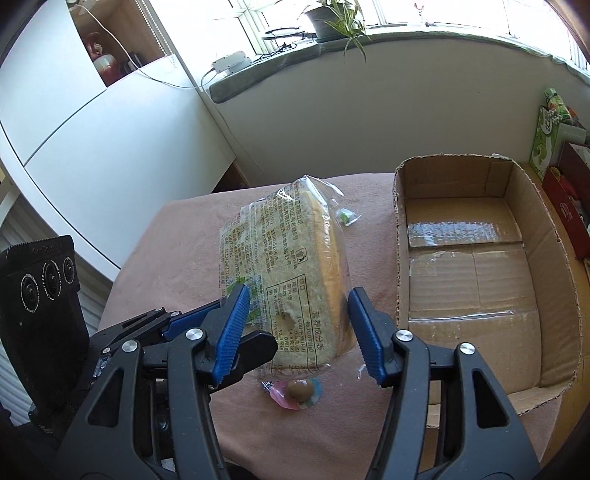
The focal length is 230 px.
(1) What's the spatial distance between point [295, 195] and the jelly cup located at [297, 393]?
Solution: 17 cm
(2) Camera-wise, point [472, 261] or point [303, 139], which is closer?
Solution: point [472, 261]
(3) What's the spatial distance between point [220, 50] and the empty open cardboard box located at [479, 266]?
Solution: 113 cm
